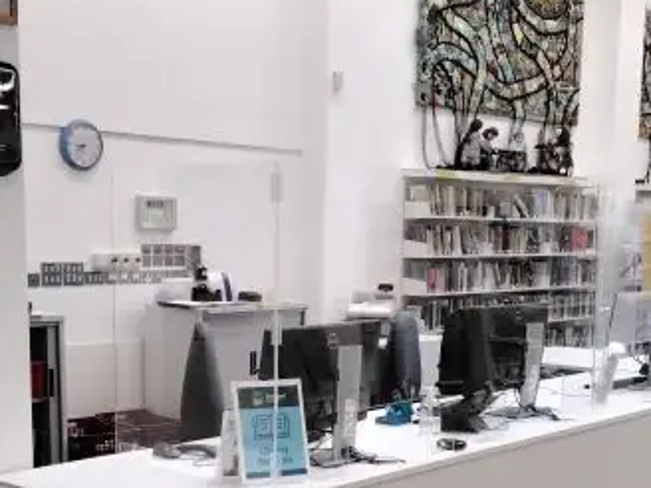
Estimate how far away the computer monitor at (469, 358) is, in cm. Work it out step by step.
Endpoints: (467, 308), (467, 398)
Actual span ≈ 35.5 cm
Apparent span = 398 - 308 = 90 px
Focal length ≈ 1040 px
Depth = focal length · actual span / apparent span = 1040 · 35.5 / 90 = 410.2 cm
